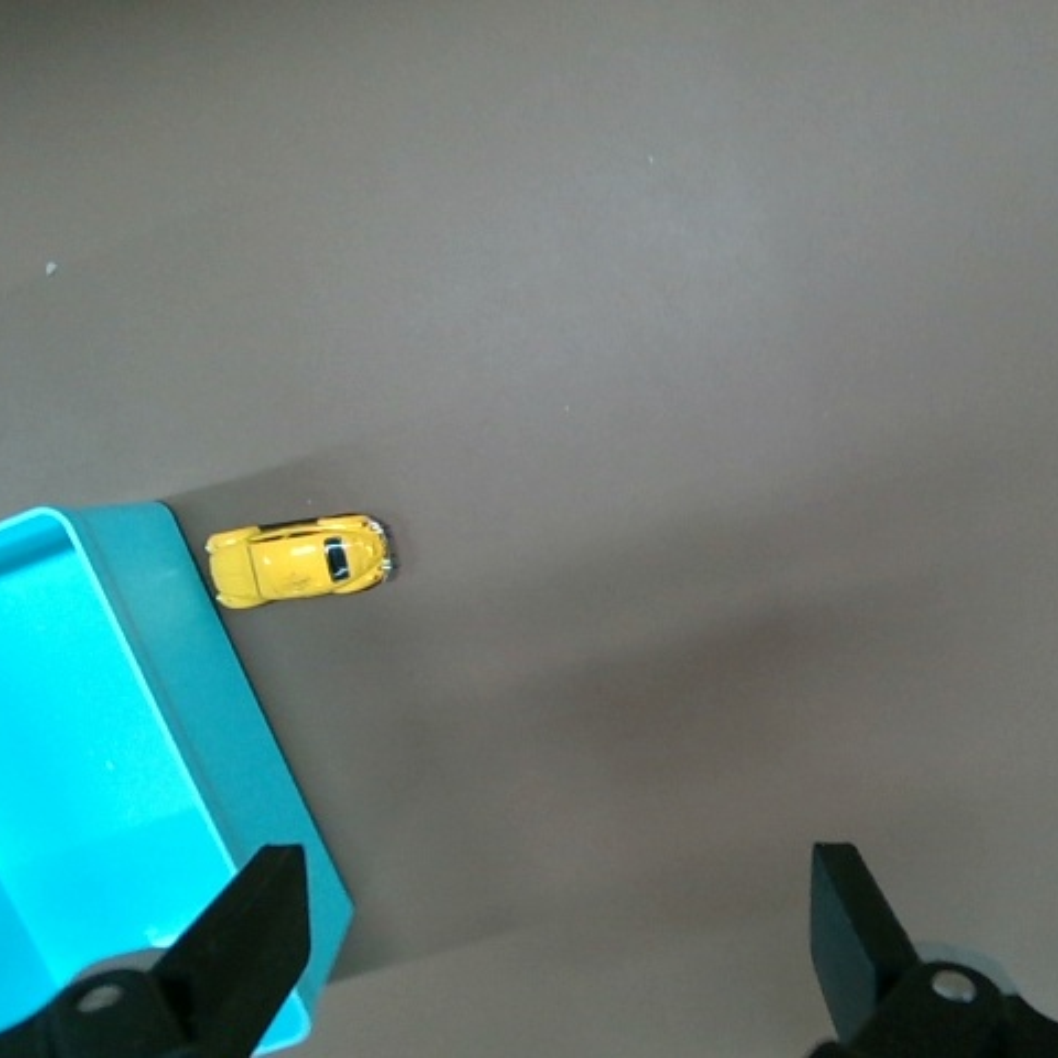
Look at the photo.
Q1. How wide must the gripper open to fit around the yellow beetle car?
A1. A gripper closing on the yellow beetle car needs an opening of about 1.7 inches.

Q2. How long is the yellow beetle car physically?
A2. At its longest, the yellow beetle car measures roughly 4.1 inches.

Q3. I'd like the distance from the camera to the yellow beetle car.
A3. Seen from the camera, the yellow beetle car lies at a depth of 19.4 inches.

